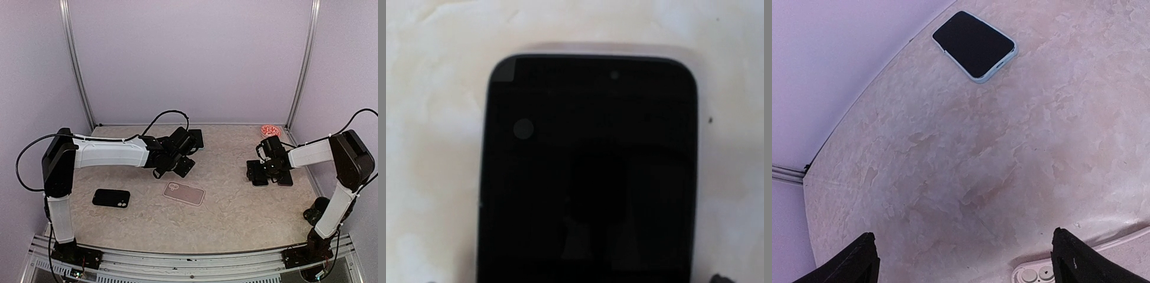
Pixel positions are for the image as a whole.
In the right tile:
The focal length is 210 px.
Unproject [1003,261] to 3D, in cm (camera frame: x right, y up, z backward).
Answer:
(4.3, -12.2, -18.7)

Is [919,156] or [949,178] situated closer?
[949,178]

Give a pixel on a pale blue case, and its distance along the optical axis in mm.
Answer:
(974,45), 266 mm

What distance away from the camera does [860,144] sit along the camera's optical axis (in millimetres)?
362

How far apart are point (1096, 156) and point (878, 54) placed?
1.405 feet

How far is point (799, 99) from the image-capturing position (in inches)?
14.40

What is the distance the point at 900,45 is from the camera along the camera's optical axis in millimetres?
401

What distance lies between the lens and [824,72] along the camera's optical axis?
358 millimetres

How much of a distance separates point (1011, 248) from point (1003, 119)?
0.460 feet

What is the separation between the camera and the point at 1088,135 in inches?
7.04

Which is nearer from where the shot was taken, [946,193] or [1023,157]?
[1023,157]

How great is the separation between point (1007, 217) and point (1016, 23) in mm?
254

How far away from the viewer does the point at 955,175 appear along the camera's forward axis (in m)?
0.243

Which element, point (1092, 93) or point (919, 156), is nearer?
point (1092, 93)

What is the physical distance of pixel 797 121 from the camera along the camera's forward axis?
0.402 metres

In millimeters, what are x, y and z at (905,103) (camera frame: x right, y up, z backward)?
(-90, 62, -324)

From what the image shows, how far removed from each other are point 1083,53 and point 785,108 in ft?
1.880

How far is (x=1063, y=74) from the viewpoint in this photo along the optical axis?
207mm
